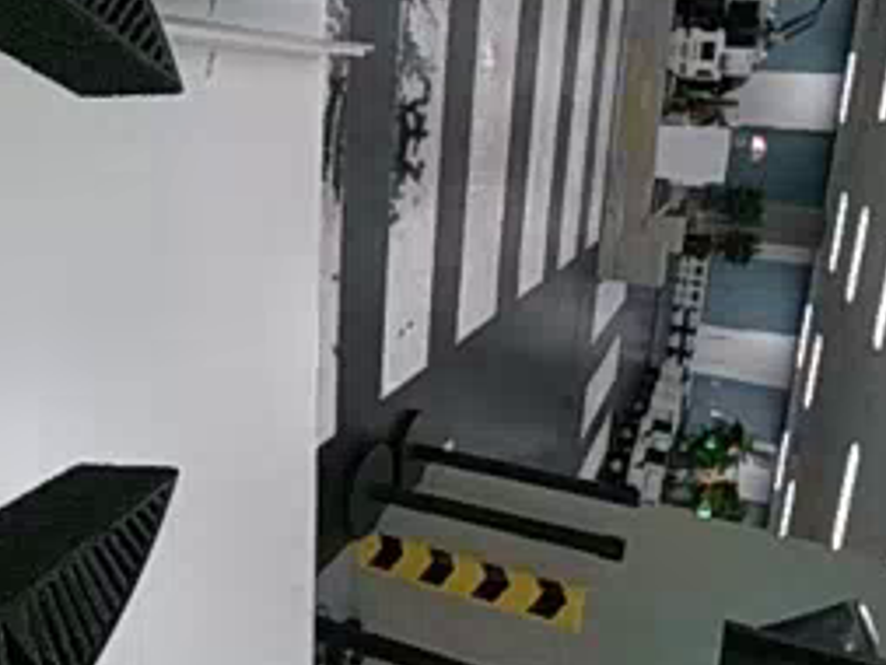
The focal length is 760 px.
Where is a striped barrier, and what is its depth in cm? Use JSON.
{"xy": [520, 593], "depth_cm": 243.5}
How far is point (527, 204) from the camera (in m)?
4.091
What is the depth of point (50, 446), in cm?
40.1
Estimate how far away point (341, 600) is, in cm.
257.8
